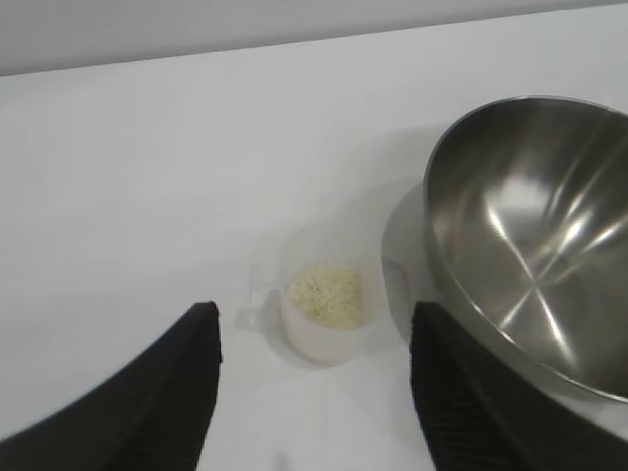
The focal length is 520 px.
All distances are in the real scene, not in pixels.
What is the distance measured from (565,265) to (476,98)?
186mm

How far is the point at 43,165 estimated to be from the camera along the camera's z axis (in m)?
0.399

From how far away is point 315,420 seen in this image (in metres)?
0.317

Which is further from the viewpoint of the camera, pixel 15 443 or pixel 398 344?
pixel 398 344

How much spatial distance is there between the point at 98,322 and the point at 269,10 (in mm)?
322

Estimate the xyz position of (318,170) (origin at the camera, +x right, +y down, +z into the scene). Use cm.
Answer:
(0.3, -5.4, 42.6)

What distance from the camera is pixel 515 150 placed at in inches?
15.53

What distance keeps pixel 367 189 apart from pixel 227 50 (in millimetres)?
214

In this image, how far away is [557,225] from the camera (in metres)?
0.410

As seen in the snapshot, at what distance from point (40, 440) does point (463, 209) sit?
14.51 inches

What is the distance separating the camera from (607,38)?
1.879 feet

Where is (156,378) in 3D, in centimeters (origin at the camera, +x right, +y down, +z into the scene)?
(-2.6, 2.3, 8.7)

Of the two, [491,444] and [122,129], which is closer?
[491,444]

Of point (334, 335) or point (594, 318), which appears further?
point (594, 318)

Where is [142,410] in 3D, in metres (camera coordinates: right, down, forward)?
(-0.025, 0.025, 0.077)

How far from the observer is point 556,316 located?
37.2 centimetres

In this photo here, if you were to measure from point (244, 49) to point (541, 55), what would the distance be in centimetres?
30.9

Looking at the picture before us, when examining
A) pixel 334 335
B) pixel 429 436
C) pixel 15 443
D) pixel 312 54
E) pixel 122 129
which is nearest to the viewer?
pixel 15 443

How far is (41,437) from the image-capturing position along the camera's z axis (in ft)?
0.228

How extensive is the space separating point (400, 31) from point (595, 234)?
28.3 cm

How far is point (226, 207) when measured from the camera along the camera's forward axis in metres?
0.396

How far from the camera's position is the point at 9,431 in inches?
11.69

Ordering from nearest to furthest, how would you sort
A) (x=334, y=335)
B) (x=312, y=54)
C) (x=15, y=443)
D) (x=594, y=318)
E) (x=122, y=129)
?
(x=15, y=443) < (x=334, y=335) < (x=594, y=318) < (x=122, y=129) < (x=312, y=54)
